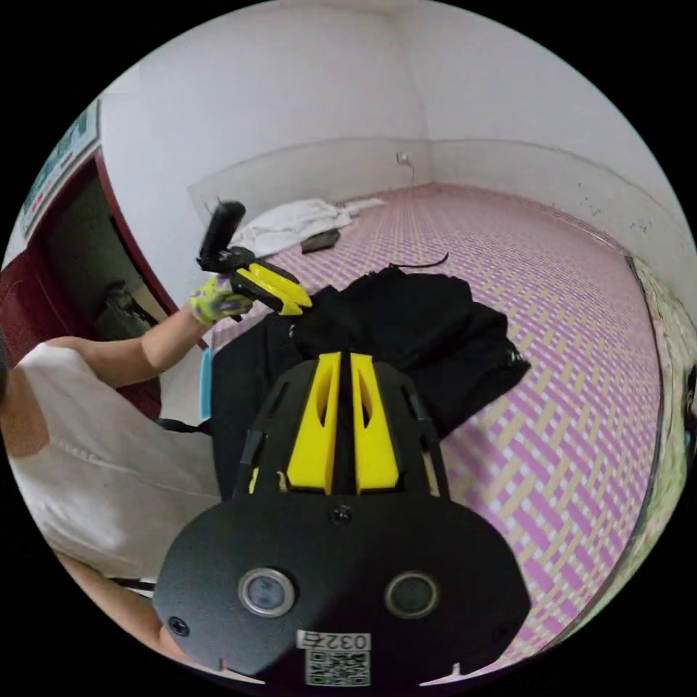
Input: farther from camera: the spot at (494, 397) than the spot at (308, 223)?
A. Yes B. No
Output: B.
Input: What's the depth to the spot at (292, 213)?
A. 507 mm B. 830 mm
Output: B.
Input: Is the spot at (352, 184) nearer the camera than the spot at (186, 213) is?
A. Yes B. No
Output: B.
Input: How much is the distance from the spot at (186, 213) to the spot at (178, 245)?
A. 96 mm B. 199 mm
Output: B.
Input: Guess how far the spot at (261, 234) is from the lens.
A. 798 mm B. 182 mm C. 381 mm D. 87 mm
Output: A.
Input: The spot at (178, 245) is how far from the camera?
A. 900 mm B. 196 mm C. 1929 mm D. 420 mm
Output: A.
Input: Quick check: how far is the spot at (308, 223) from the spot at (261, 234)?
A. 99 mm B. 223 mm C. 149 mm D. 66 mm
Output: B.
